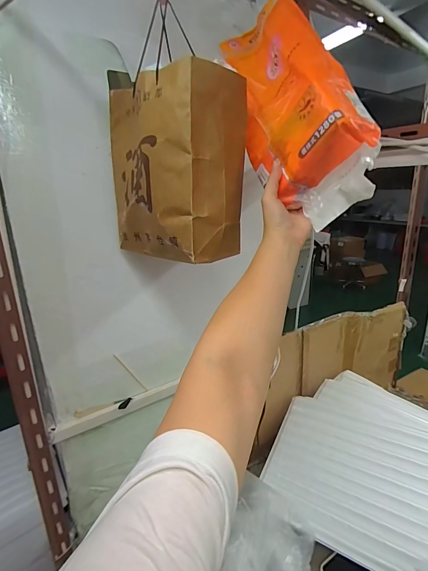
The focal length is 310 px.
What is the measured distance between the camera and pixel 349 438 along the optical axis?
814 millimetres

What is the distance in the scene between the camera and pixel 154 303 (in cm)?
64.6

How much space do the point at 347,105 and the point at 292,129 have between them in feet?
0.23

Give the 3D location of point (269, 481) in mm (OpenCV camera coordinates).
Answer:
(138, 491, 782)

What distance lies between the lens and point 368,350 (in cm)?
114.7

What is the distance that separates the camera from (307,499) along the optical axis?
2.403 feet

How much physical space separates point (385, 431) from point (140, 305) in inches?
27.36

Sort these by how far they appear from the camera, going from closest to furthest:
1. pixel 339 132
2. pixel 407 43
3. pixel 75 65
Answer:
pixel 339 132, pixel 75 65, pixel 407 43

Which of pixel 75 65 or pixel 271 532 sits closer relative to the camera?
pixel 75 65

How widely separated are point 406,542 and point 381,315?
26.71 inches

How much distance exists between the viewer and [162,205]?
429 mm

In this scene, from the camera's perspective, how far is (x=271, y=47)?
0.47 m

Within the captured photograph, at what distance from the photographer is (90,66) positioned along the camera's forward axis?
47.8 centimetres

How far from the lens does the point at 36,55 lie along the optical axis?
44.0 cm

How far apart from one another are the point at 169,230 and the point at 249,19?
41.8 centimetres

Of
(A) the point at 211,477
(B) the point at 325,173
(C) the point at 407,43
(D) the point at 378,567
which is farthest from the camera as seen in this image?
(C) the point at 407,43

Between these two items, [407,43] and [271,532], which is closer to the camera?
[271,532]

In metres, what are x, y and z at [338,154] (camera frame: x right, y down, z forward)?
(0.154, -0.162, 0.385)

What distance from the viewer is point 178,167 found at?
401 millimetres

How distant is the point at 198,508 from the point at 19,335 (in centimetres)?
39.6

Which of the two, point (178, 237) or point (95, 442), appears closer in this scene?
point (178, 237)

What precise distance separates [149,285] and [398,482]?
71.2cm

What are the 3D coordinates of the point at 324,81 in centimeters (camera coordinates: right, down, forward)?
(13.6, -25.2, 38.5)
